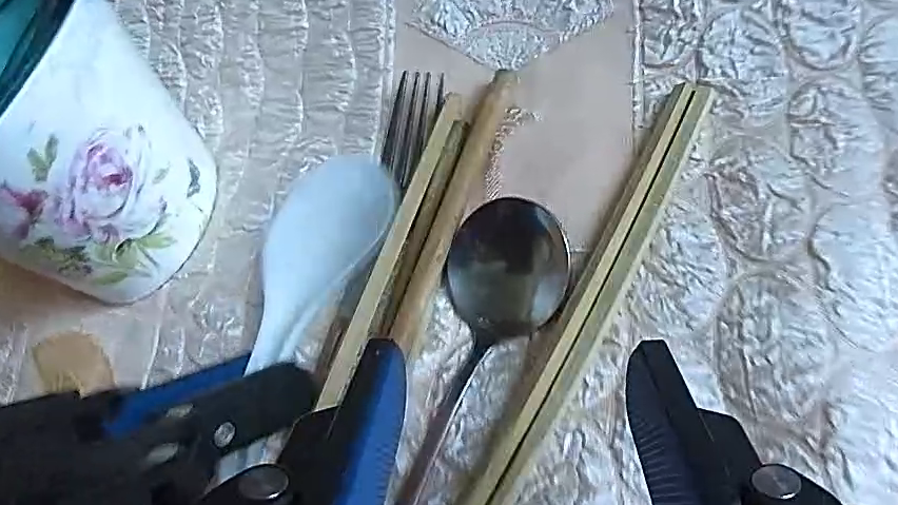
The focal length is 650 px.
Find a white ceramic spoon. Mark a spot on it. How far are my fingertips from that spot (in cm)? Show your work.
Where the fingertips would meet: pixel (507, 375), depth: about 12.9 cm
White ceramic spoon: pixel (334, 214), depth: about 23.5 cm
Ahead = object depth - fingertip depth = 23.5 - 12.9 = 10.6 cm
Right of the fingertips: about -6.3 cm
Down from the fingertips: about -3.0 cm
Total distance = sqrt(ahead^2 + right^2 + down^2) = sqrt(10.6^2 + (-6.3)^2 + (-3.0)^2) = 12.7 cm
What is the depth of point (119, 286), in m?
0.241
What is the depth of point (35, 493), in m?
0.092
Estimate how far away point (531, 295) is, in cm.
18.5
